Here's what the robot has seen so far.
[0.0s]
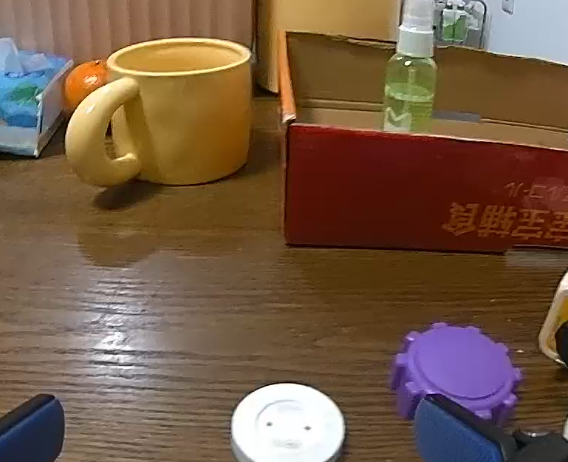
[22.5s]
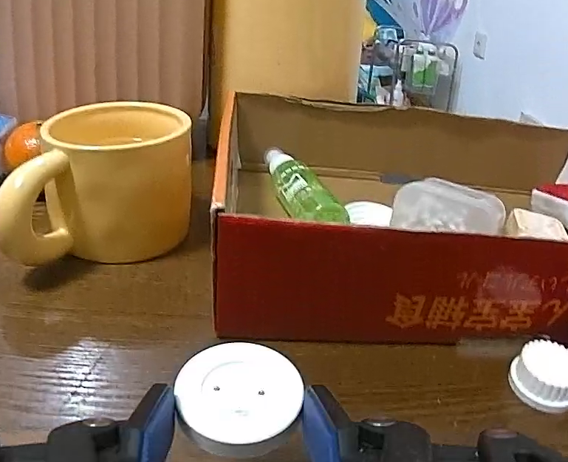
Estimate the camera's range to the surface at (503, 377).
The camera is separated from the surface at (503, 377) by 264 mm.
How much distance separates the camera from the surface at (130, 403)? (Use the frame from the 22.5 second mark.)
The distance between the lens and the surface at (130, 403) is 228 mm.
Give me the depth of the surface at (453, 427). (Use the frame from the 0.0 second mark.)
Relative to the camera, the surface at (453, 427) sits at a depth of 117 mm.
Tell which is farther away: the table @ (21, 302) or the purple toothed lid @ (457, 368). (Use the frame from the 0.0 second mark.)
Of the two, the table @ (21, 302) and the purple toothed lid @ (457, 368), the farther is the table.
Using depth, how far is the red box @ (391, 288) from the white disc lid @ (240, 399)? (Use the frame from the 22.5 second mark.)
The red box @ (391, 288) and the white disc lid @ (240, 399) sit about 130 mm from each other.
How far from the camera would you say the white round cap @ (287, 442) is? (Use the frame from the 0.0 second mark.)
Seen from the camera, the white round cap @ (287, 442) lies at a depth of 180 mm.
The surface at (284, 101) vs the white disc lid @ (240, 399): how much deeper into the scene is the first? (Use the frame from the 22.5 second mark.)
The camera's distance to the surface at (284, 101) is greater than its distance to the white disc lid @ (240, 399) by 293 mm.
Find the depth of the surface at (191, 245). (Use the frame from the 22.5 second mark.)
The camera sees the surface at (191, 245) at a depth of 352 mm.
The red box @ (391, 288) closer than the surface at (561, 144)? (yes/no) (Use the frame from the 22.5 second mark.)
yes
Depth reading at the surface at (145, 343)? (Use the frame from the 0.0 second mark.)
The surface at (145, 343) sits 231 mm from the camera.
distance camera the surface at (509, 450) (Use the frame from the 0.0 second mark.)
The distance from the camera to the surface at (509, 450) is 96 mm.
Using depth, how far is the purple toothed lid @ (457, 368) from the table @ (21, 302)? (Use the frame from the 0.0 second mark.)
Going straight from the purple toothed lid @ (457, 368) to the table @ (21, 302) covers 202 mm.
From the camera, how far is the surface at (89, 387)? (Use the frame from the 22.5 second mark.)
The surface at (89, 387) appears at a camera distance of 233 mm.
